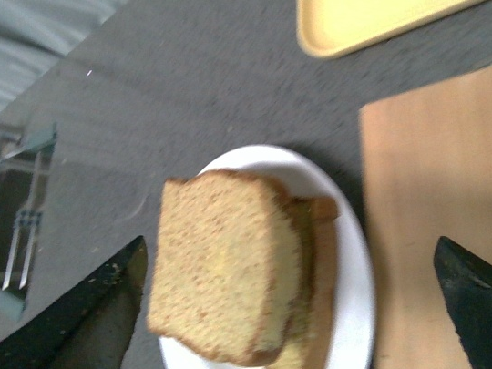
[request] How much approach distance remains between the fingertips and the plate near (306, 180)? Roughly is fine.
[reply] 0.11 meters
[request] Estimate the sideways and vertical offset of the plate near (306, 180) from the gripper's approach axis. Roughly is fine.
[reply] right 0.02 meters, down 0.05 meters
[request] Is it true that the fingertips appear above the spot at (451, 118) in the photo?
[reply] no
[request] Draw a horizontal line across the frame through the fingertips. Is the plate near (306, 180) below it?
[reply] no
